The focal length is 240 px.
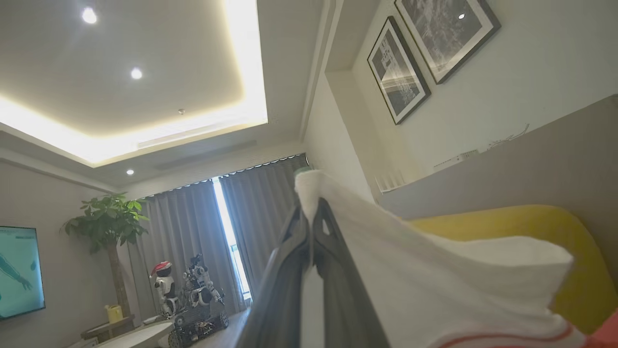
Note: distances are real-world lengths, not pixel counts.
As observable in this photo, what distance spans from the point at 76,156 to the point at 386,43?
11.587ft

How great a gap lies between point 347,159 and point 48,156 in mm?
3232

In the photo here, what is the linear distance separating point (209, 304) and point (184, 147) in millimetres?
2107

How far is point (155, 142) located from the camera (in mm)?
3032

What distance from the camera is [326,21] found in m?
1.82

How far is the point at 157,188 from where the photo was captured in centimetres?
362.1

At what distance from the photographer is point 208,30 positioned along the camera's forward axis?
1.84m

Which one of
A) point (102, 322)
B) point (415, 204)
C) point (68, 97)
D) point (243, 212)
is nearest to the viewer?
point (415, 204)

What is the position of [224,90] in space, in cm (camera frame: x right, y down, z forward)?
(-92.0, -103.1, 255.5)

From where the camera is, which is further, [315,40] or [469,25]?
[315,40]

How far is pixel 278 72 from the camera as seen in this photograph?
7.793ft

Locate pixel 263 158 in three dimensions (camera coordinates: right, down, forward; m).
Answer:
(-0.755, -0.440, 3.936)

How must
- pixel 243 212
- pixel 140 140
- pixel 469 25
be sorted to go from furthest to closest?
pixel 243 212
pixel 140 140
pixel 469 25

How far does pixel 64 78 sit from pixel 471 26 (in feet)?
9.29

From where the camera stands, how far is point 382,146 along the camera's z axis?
2114mm

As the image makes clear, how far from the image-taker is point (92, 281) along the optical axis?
8.331ft

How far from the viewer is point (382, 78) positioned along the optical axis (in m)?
1.80

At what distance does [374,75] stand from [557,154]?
1456 mm

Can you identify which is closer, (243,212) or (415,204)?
(415,204)

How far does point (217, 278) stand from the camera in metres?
3.42

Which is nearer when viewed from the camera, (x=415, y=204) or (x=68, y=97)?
(x=415, y=204)

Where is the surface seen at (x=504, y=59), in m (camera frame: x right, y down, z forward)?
(0.848, -0.544, 0.982)

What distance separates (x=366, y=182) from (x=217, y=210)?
8.361 ft
